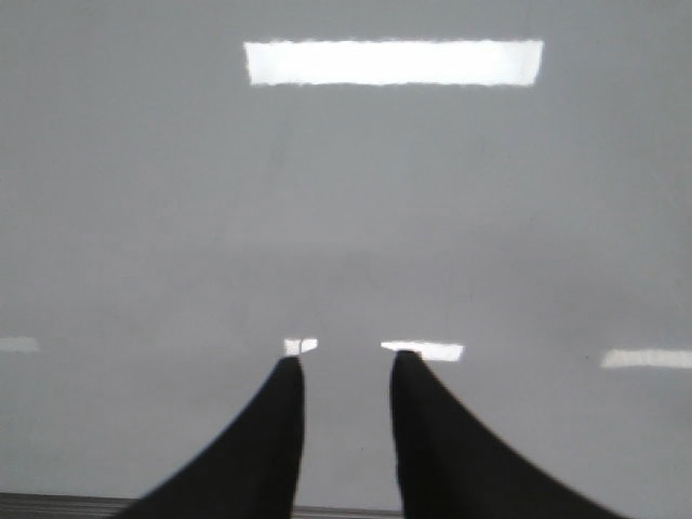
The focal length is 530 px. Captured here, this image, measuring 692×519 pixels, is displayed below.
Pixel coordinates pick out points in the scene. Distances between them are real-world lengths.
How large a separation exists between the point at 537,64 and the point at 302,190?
16.7cm

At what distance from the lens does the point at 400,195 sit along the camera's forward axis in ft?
1.081

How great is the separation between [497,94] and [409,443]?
28.0cm

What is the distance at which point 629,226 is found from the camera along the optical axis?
0.328 meters

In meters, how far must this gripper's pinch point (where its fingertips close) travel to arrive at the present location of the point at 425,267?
0.216

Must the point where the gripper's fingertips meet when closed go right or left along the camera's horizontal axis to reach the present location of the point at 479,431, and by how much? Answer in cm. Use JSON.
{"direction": "right", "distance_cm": 1.9}

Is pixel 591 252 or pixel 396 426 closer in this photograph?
pixel 396 426

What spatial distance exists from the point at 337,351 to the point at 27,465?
0.196 m

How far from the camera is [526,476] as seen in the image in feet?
0.231

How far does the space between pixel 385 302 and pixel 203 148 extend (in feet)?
0.485

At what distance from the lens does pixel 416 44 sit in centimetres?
33.3

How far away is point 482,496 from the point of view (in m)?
0.065

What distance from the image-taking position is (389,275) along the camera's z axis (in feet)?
1.072

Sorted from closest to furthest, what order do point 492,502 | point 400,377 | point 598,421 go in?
point 492,502
point 400,377
point 598,421

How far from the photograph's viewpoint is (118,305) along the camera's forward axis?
325mm

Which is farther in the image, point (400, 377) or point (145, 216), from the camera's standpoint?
point (145, 216)

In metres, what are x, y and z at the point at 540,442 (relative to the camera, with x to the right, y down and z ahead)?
(0.114, 0.117, 0.321)

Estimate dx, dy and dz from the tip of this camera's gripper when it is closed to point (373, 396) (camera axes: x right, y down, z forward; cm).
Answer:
(1.3, 5.8, 20.5)

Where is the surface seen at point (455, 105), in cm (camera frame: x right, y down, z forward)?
(6.6, -8.9, 33.2)

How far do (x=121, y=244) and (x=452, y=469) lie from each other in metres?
0.300

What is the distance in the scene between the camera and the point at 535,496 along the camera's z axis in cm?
6.5

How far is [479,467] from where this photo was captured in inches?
2.85

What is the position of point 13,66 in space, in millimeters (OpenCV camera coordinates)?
(-209, -113, 331)

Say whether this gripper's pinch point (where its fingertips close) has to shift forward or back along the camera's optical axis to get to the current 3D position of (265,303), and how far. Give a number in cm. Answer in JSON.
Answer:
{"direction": "forward", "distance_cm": 20.8}

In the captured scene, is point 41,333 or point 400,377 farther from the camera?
point 41,333

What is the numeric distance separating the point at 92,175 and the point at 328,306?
0.167 metres

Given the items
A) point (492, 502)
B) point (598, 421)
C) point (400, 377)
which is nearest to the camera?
point (492, 502)
